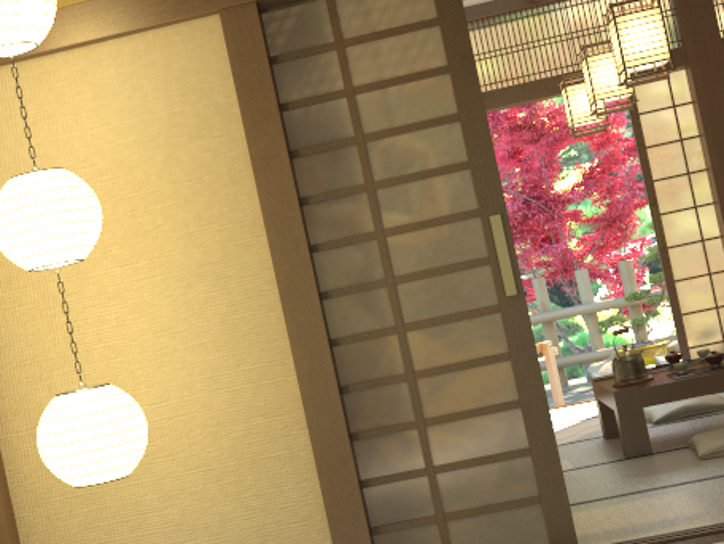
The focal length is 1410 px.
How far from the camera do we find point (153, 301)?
519 cm

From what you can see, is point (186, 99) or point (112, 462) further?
point (186, 99)

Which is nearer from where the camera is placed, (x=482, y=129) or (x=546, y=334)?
(x=482, y=129)

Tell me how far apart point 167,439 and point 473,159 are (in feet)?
5.02

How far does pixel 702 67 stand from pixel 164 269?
6.19 m

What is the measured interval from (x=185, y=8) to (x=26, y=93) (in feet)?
2.23

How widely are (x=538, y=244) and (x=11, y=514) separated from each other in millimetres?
9935

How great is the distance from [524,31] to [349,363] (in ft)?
18.8

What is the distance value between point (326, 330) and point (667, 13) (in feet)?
20.1

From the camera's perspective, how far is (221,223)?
5.18m

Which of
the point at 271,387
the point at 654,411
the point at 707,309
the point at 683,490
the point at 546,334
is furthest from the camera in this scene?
the point at 546,334

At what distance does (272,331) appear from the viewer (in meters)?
5.16

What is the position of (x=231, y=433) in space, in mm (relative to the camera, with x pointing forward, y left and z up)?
(5170, 482, -596)

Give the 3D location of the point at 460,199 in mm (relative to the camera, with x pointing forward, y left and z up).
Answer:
(5266, -361, 266)

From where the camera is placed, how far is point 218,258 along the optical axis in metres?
5.18

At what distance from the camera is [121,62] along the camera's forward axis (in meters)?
5.20

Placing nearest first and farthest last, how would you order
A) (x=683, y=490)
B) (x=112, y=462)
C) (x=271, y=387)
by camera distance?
(x=112, y=462) → (x=271, y=387) → (x=683, y=490)

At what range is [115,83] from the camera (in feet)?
17.1

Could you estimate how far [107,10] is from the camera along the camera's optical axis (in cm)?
513

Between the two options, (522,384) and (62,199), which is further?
(522,384)

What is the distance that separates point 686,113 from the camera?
10.5 metres

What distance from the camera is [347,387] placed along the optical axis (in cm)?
528

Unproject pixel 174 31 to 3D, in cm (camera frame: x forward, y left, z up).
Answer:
(519, 69, 89)
